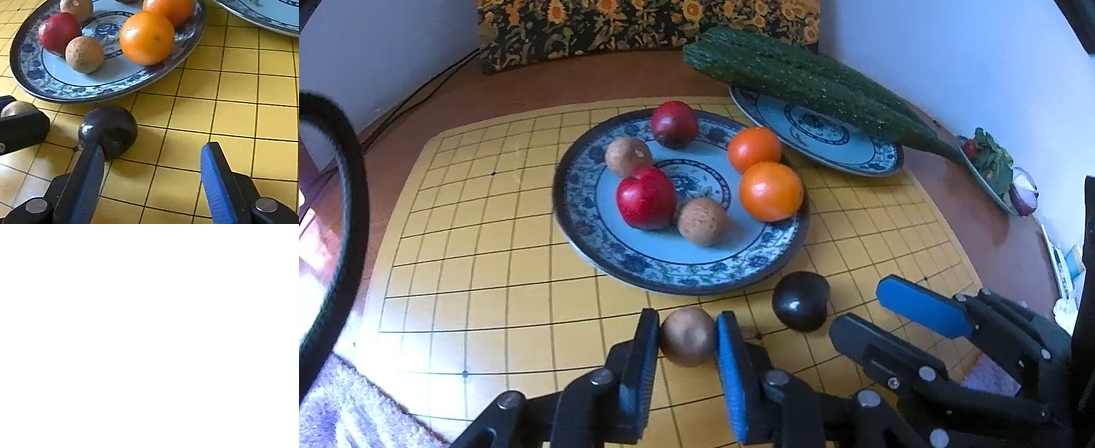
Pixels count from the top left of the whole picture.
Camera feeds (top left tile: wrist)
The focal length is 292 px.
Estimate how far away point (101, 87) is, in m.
0.17
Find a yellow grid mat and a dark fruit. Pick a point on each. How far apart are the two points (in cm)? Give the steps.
Yellow grid mat: at (295, 98), depth ≈ 15.2 cm
Dark fruit: at (108, 129), depth ≈ 13.3 cm
Offset in the image plane ≈ 10.2 cm
Depth offset = 15.2 - 13.3 = 1.9 cm
Distance = √(offset in the image plane² + depth offset²) = √(10.2² + 1.9²) = 10.4 cm
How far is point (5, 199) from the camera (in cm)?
13.7
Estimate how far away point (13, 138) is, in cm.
12.7
